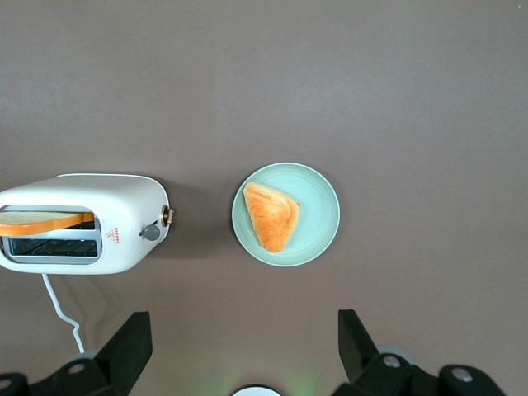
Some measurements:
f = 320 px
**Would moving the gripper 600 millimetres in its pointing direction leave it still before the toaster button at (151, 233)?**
no

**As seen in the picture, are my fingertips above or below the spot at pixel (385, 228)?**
below

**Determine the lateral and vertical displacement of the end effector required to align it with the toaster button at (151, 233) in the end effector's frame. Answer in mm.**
166 left, 39 down

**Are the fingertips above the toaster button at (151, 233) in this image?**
no

